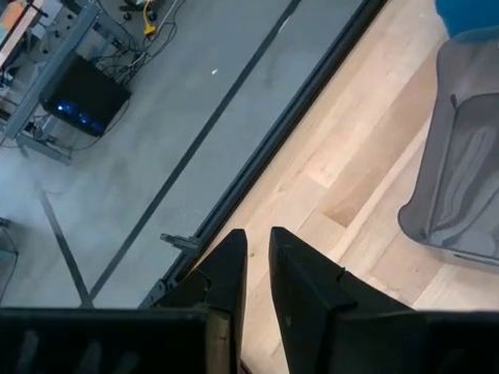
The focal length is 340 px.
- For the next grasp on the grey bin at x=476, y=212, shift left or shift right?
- Right.
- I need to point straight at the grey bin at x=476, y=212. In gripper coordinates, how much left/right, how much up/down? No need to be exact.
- Right 22 centimetres; down 7 centimetres.
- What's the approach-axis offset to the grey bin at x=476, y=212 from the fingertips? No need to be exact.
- 18 centimetres.
